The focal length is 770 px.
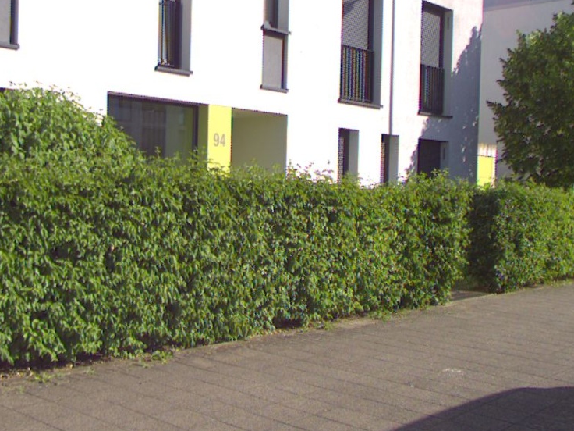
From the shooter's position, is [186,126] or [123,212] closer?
[123,212]

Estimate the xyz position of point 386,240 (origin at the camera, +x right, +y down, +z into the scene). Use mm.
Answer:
(1052, 271, 9026)

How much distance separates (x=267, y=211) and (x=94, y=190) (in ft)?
6.86

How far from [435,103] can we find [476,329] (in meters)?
10.5

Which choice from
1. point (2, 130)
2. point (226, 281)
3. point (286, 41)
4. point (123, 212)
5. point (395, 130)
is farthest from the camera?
point (395, 130)

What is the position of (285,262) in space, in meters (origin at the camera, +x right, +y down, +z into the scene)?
(-0.03, 0.45, 7.79)

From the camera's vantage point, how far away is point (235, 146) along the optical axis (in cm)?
1440

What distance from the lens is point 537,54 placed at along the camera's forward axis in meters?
19.4

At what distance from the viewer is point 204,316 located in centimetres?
683

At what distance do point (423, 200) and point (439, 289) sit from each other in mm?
1246

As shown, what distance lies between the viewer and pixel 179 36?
11761mm

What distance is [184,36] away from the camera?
11736 mm

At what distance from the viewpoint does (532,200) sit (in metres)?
12.4

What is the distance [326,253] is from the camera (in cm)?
812

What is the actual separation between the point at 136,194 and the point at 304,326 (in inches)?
102

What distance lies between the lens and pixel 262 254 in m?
7.43

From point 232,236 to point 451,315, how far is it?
3240 mm

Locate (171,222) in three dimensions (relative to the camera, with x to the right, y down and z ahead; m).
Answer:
(-0.96, 0.06, 6.35)

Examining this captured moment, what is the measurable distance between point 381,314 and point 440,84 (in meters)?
10.6

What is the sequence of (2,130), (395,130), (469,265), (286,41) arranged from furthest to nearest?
(395,130), (286,41), (469,265), (2,130)

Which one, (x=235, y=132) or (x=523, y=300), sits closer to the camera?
(x=523, y=300)

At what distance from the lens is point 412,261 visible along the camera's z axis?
382 inches

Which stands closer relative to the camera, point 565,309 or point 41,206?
point 41,206
